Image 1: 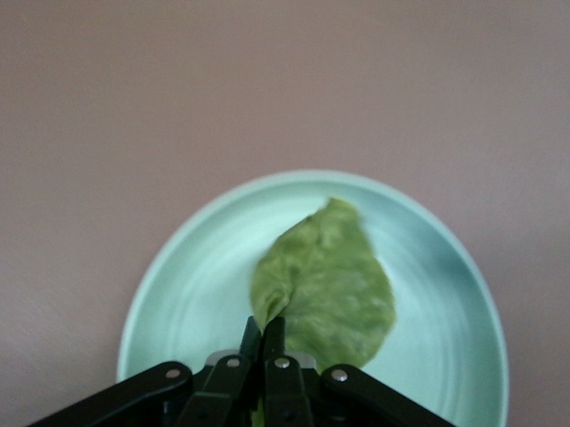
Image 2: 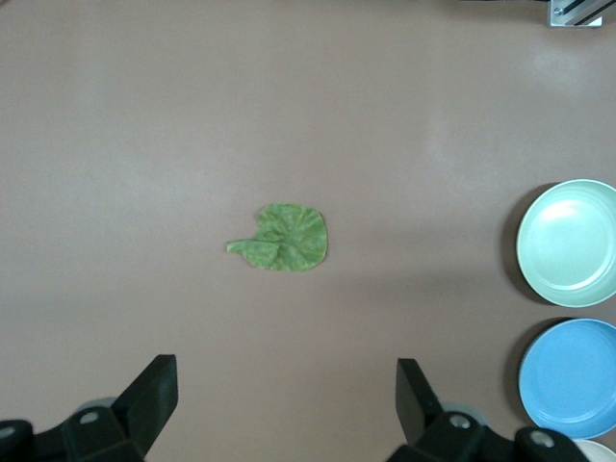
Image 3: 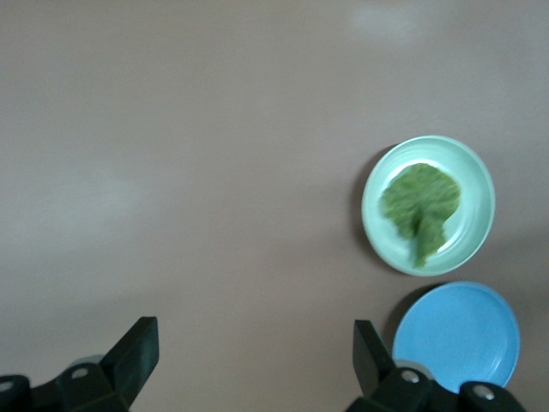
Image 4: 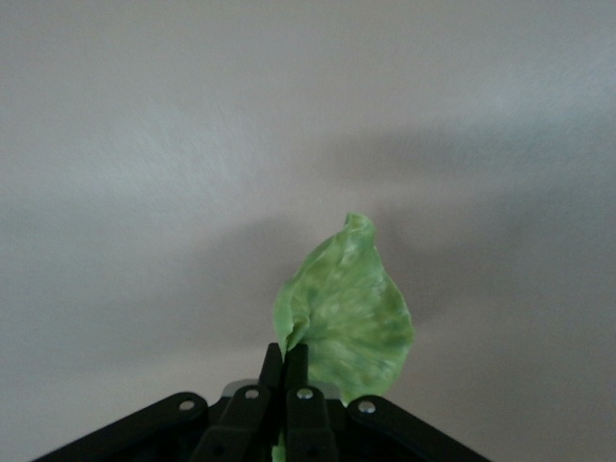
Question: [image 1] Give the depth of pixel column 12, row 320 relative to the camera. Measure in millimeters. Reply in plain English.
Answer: Approximately 172 millimetres.

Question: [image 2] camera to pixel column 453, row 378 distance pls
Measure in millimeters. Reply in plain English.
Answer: The depth is 594 millimetres.

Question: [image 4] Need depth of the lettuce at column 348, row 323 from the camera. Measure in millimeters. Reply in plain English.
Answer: The depth is 168 millimetres.

